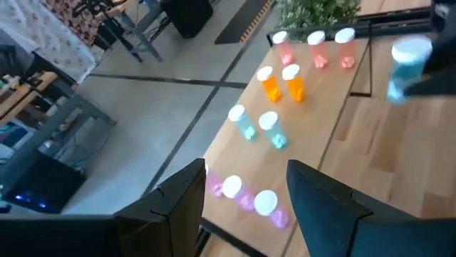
In the left-right direction, the red-pink bottle at pixel (315, 38) is displaced from the claw by 0.131 m right.
From the hand camera's perspective, the white cap at pixel (266, 200) is offset from the gripper centerline by 0.102 m down.
In the gripper's forward direction, the gap from the tips to the red-pink bottle at pixel (315, 38) measures 0.311 m.
Reaching the pink bottle at pixel (344, 38) means the fingers travel 0.165 m right, 0.068 m up and 0.283 m forward.
In the wrist view, the vertical jog that puts the tool tip in line with the red-pink bottle at pixel (315, 38) is 0.068 m up.
The off-center distance of the white cap at pixel (266, 200) from the gripper centerline is 0.030 m right.
